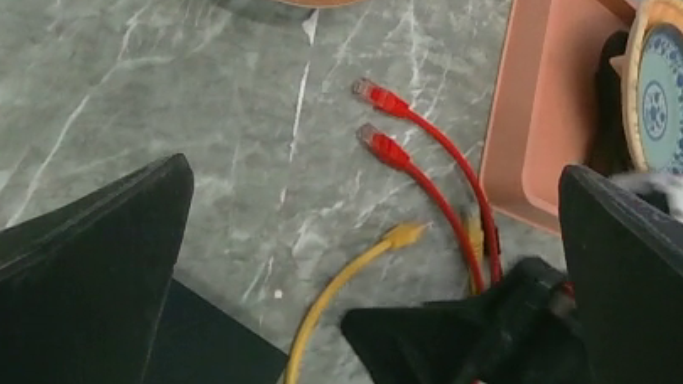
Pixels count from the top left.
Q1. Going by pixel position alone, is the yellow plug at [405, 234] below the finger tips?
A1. yes

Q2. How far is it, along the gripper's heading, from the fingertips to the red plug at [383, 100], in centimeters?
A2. approx. 19.4 cm

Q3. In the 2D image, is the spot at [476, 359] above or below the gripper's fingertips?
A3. below

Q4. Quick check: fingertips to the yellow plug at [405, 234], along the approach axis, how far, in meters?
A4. approx. 0.124 m

